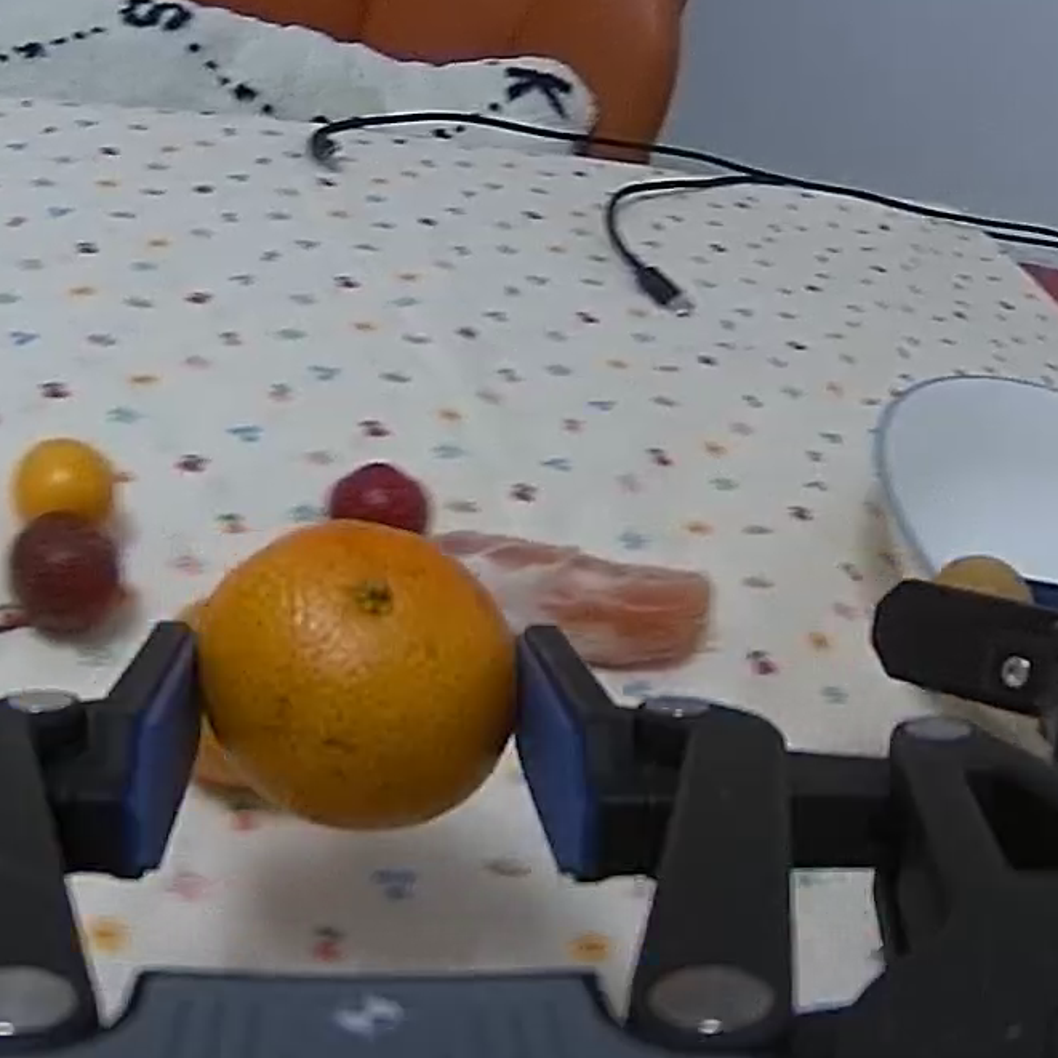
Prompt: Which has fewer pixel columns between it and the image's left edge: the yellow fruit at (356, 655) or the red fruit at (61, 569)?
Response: the red fruit

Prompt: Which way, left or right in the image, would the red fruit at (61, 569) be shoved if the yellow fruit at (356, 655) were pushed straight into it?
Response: left

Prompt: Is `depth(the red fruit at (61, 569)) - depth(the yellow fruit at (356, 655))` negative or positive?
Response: positive

